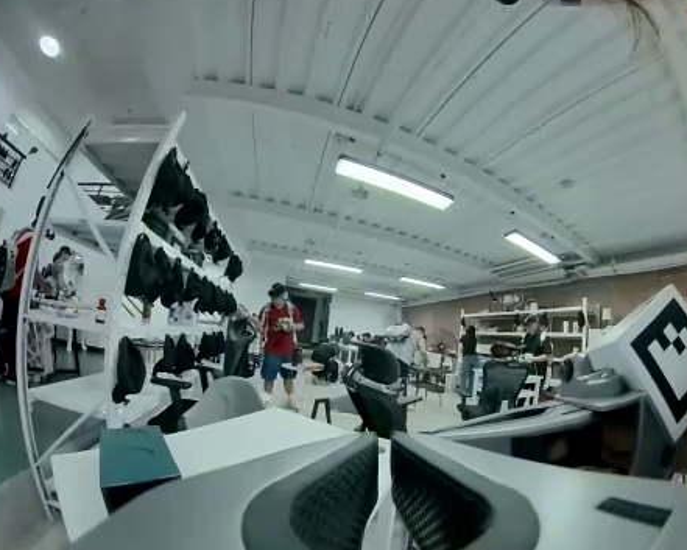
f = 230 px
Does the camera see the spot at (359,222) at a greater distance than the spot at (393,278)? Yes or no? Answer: No.
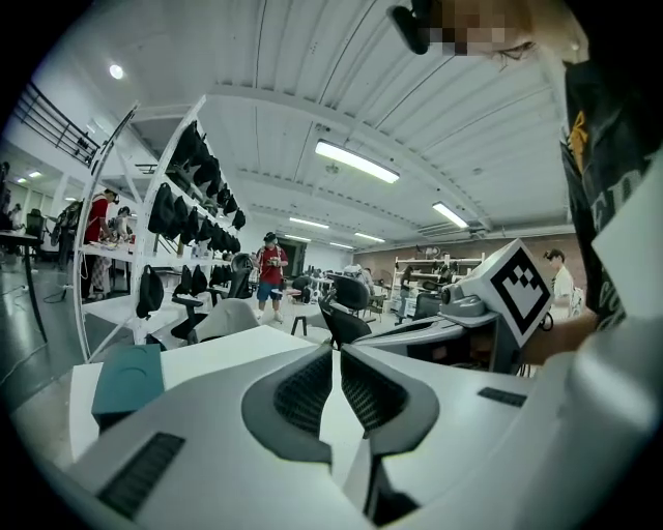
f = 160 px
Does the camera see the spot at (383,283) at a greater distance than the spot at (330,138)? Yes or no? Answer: Yes.
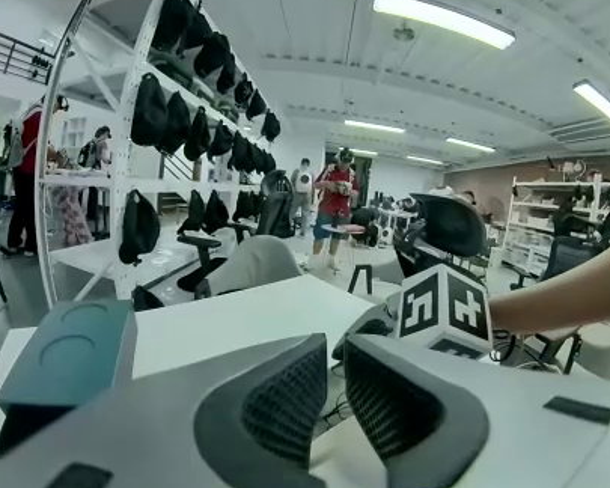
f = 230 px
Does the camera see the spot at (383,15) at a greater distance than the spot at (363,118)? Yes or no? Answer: No.
